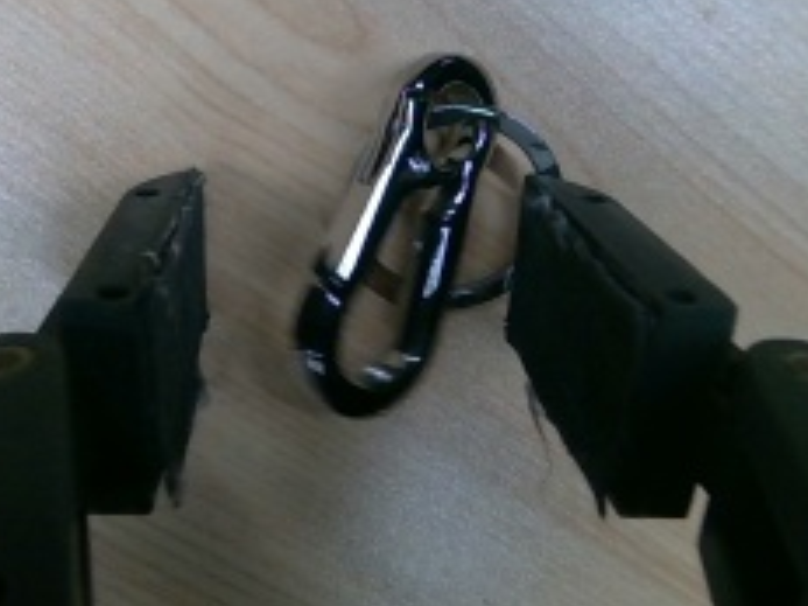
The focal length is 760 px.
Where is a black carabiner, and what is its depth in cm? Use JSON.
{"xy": [400, 169], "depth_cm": 10.3}
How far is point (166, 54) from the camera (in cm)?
10.3
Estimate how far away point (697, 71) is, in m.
0.109
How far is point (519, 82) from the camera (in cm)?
10.7
